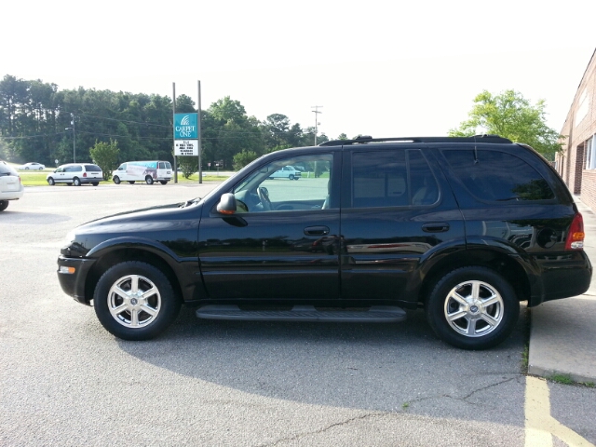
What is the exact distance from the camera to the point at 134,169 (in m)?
42.2

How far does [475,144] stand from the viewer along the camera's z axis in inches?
180

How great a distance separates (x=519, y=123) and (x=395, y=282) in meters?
30.5

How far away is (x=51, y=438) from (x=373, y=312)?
262 cm

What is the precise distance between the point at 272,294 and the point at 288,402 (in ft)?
3.99

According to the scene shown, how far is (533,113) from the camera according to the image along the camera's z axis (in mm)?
31438

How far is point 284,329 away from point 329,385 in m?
1.33

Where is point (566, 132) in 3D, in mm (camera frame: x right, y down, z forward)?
(21355, -7217, 39844)

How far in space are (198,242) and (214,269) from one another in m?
0.28

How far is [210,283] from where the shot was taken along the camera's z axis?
4.52m

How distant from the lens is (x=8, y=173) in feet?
50.6

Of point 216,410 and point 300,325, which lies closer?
point 216,410

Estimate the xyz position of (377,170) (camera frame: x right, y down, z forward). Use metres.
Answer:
(0.72, -0.48, 4.54)

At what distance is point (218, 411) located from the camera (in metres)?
3.32

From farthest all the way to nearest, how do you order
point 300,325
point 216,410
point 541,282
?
1. point 300,325
2. point 541,282
3. point 216,410

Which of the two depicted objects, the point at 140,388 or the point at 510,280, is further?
the point at 510,280

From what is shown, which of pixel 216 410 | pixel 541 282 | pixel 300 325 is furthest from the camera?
pixel 300 325

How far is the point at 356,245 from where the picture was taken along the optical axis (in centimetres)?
436

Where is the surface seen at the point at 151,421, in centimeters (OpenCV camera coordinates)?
(-93, 126, 318)

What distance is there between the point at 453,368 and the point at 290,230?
69.2 inches

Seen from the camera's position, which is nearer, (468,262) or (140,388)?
(140,388)

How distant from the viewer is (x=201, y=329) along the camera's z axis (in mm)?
4977

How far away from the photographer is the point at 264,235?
443 cm
